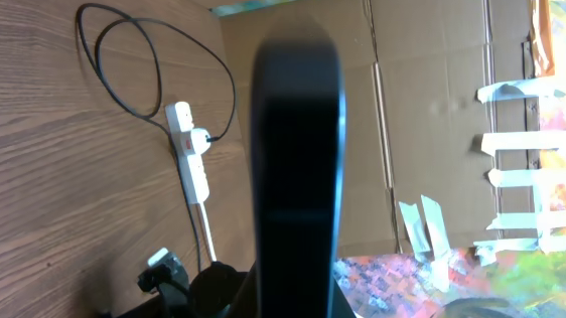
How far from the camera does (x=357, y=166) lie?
39.73 inches

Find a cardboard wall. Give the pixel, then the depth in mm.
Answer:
(429, 93), 926 mm

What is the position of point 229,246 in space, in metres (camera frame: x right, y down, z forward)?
(-0.137, 0.222, 0.846)

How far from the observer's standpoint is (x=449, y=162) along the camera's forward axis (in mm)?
956

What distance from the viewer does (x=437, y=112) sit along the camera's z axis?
3.060 ft

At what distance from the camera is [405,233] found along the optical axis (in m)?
1.027

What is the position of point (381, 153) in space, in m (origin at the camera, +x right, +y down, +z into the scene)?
(0.300, -0.017, 0.987)

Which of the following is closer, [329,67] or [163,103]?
[329,67]

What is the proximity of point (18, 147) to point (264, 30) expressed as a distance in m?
0.764

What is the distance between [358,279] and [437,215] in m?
0.336

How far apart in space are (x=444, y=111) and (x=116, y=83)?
2.750 feet

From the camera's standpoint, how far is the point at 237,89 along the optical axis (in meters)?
1.037

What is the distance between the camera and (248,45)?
3.292 feet

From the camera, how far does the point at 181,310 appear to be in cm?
39.2

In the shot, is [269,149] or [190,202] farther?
[190,202]

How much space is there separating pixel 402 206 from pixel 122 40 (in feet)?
2.826

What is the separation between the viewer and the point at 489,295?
40.25 inches

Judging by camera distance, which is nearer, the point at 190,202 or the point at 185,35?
the point at 190,202
